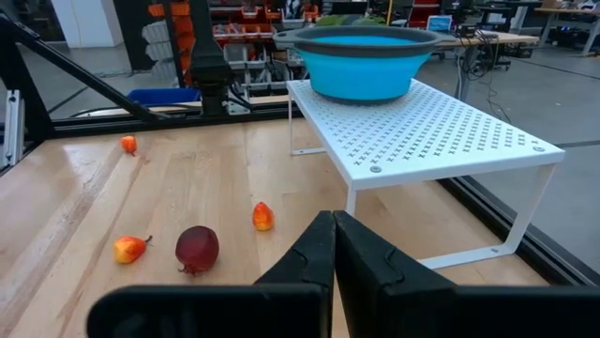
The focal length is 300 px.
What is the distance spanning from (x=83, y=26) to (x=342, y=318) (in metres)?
5.622

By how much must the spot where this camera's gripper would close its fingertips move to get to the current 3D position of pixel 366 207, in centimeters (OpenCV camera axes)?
(8.4, 3.4, 33.3)

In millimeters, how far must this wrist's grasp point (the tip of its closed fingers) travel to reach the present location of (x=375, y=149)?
203

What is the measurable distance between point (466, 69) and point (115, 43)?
15.833 ft

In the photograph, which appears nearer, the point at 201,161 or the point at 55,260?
the point at 55,260

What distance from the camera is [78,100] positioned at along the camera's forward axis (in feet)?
10.520

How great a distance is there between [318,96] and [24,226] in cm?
44.5

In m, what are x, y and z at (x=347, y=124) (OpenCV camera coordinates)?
(0.054, -0.055, 0.355)

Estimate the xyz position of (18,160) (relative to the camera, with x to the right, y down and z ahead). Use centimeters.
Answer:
(-53.6, -2.1, 56.9)

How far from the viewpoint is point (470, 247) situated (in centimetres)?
37.2

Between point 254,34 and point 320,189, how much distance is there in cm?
195.2

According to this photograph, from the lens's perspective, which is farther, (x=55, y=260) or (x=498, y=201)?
(x=498, y=201)

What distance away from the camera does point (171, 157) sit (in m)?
0.578

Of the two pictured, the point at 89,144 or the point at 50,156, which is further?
the point at 89,144

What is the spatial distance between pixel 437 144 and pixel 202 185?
1.167 feet

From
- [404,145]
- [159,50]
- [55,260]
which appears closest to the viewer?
[404,145]

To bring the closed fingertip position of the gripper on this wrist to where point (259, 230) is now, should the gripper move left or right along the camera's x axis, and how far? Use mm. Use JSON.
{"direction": "left", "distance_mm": 66}

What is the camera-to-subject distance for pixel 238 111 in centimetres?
73.3

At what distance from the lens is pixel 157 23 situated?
7.921ft

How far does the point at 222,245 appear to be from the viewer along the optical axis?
1.243 ft

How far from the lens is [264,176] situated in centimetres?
51.9

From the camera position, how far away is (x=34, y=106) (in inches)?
24.36

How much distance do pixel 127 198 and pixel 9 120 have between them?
0.343m

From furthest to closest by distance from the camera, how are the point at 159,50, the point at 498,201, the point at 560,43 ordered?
the point at 560,43
the point at 159,50
the point at 498,201

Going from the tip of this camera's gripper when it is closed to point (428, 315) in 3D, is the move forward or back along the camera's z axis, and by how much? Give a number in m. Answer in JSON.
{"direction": "back", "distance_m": 0.069}

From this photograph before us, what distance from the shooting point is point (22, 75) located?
58.9 centimetres

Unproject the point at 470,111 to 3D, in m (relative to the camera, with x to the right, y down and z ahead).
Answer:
(0.216, -0.076, 0.385)
